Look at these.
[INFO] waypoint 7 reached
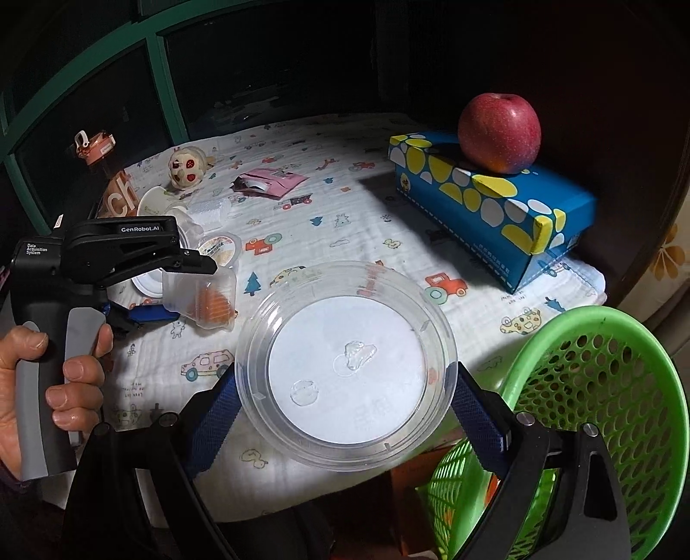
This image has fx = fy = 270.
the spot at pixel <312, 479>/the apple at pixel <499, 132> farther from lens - the apple at pixel <499, 132>
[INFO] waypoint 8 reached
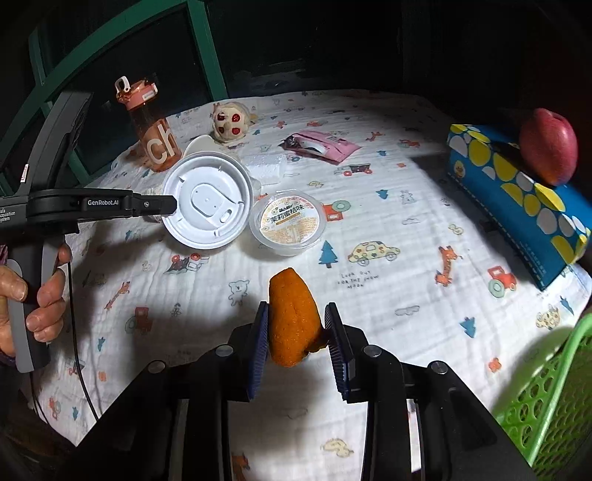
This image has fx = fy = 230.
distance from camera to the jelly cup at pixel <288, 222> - 20.5 cm
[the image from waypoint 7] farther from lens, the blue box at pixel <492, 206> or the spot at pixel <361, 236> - the spot at pixel <361, 236>
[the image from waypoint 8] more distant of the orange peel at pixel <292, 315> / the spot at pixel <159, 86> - the spot at pixel <159, 86>
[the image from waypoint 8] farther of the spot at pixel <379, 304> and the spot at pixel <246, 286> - the spot at pixel <246, 286>
